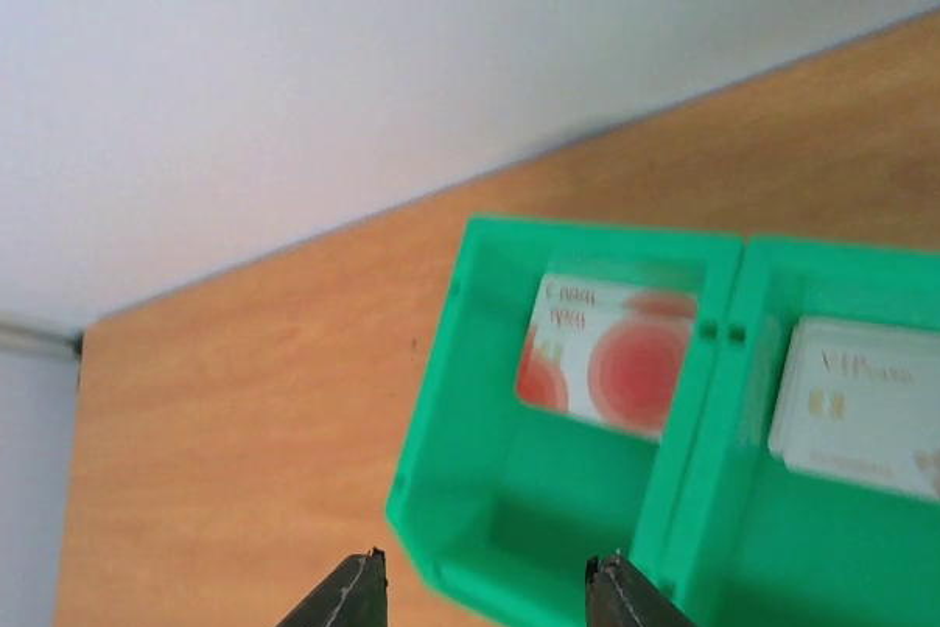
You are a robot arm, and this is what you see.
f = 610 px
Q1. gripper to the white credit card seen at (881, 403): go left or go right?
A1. right

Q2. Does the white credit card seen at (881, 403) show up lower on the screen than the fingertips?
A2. no

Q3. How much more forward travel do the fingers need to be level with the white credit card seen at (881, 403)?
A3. 129 millimetres

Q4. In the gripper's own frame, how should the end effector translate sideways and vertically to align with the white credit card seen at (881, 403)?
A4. right 148 millimetres; down 39 millimetres

